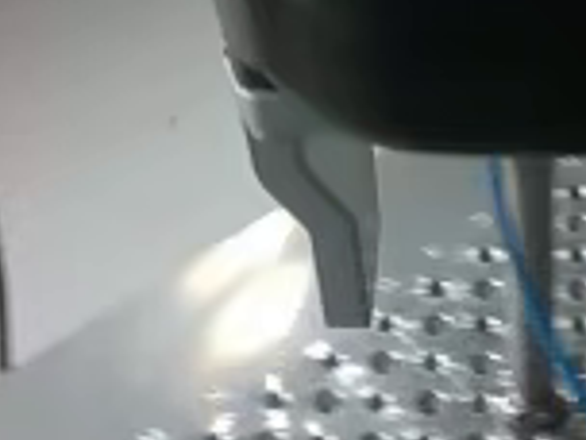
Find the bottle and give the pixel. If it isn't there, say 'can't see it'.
can't see it
